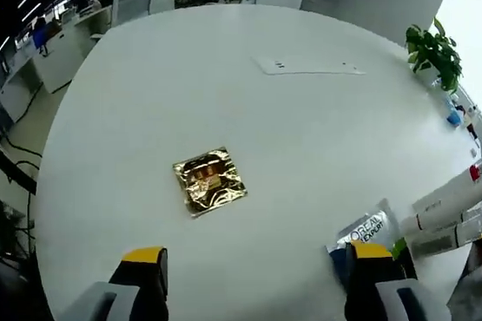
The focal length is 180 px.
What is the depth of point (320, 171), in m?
0.212
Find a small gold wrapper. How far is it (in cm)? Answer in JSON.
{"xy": [207, 177], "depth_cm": 18.8}
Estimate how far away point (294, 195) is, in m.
0.193
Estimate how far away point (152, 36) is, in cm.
35.1
